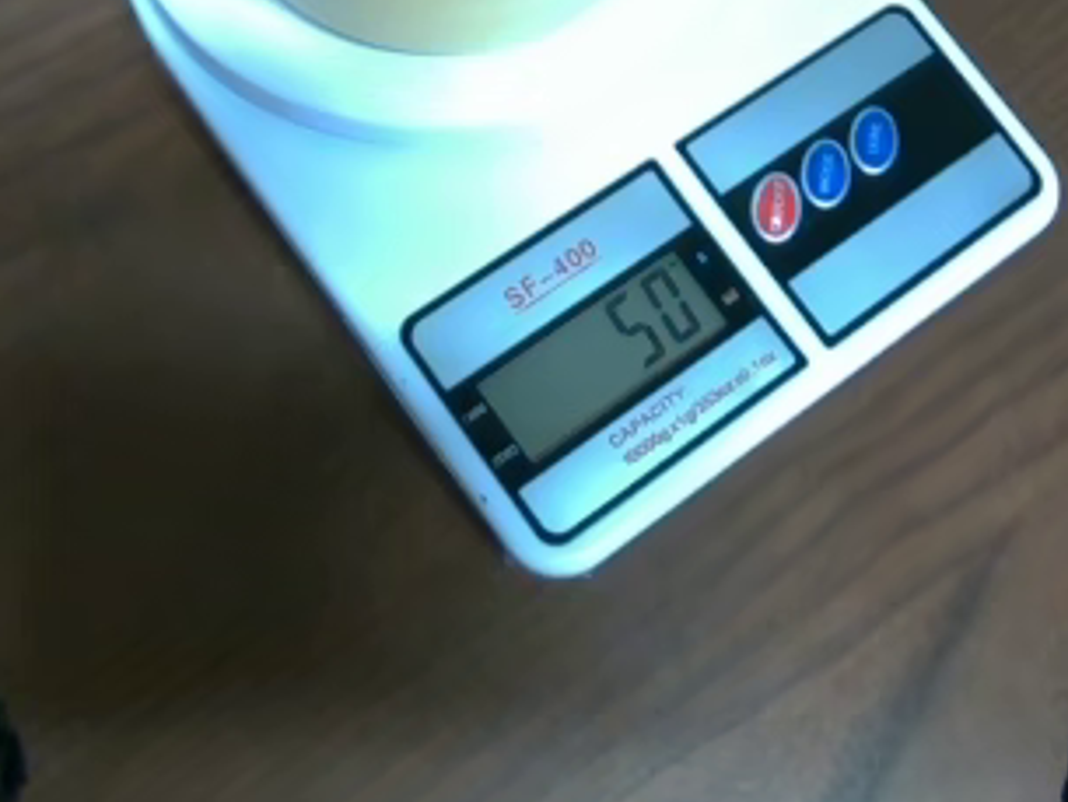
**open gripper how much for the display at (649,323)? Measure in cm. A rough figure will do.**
2 cm

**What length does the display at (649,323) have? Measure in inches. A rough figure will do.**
2 in

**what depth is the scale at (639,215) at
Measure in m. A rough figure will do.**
0.24 m

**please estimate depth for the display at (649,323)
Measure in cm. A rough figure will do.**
24 cm

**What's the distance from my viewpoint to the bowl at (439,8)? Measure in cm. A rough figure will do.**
21 cm

